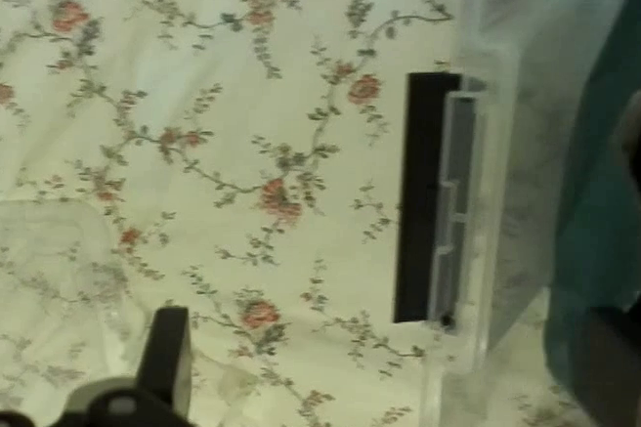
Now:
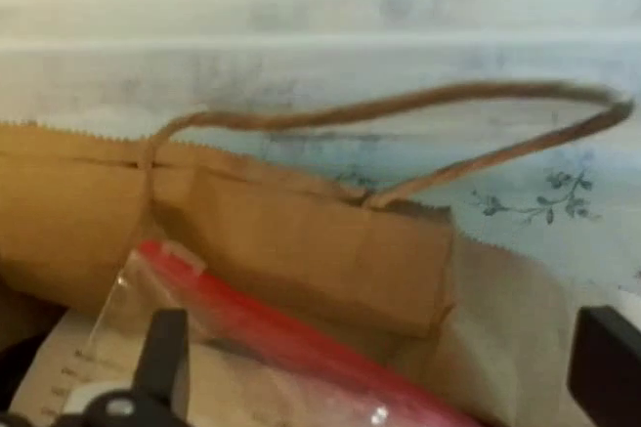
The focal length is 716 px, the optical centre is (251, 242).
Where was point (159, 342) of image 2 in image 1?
on the gripper
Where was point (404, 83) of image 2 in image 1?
out of view
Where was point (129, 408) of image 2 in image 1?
on the gripper
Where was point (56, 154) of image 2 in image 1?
out of view
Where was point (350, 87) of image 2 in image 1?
out of view
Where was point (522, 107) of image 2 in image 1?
out of view
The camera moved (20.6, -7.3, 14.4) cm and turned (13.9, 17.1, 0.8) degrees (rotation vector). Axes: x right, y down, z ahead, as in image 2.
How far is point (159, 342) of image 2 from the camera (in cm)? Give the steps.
In image 1: it moves with the camera, so can't triangulate
Depth ≈ 14.0 cm
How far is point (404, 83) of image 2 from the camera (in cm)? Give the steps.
In image 1: out of view, so can't triangulate
Depth ≈ 35.5 cm
